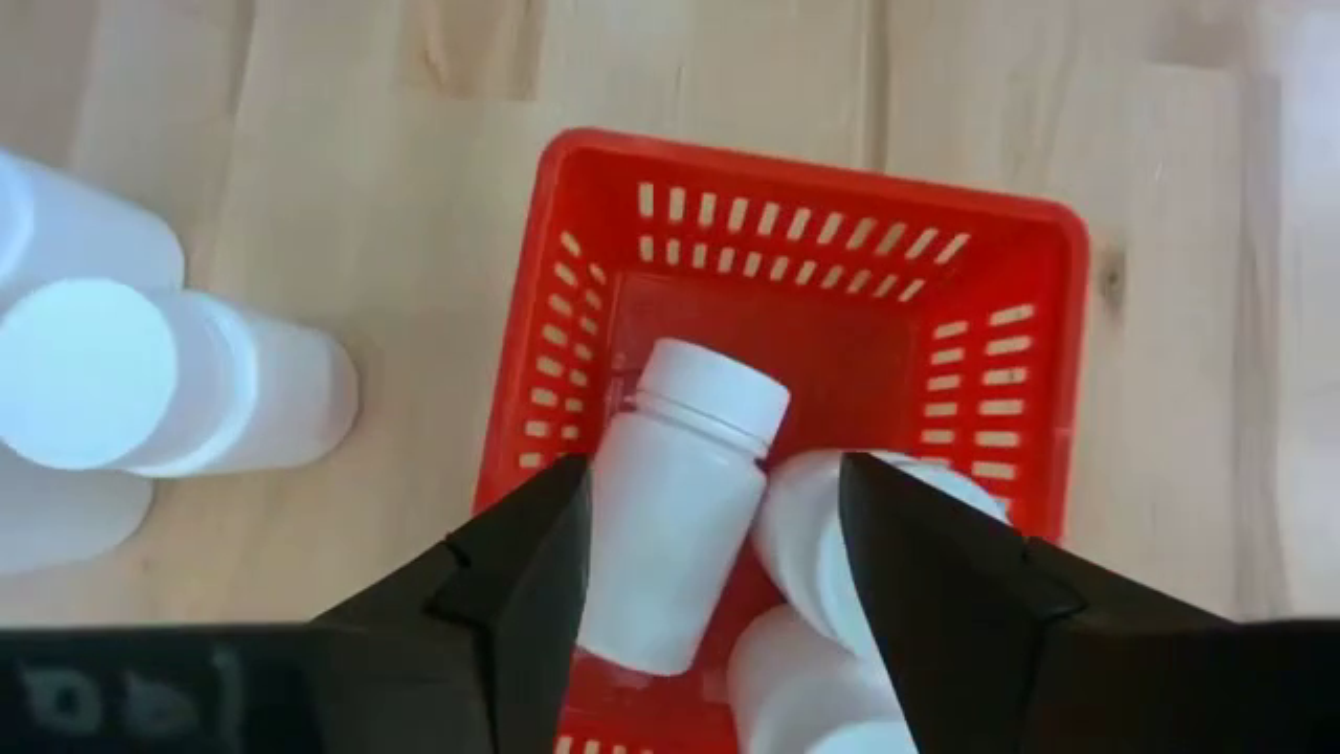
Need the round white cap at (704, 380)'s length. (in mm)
approximately 32 millimeters
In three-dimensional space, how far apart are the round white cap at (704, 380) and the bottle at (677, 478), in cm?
approximately 2.2 centimeters
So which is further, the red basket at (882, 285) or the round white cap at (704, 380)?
the red basket
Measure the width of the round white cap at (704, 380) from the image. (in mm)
approximately 13 millimeters
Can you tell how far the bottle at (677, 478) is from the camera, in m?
approximately 0.149 meters
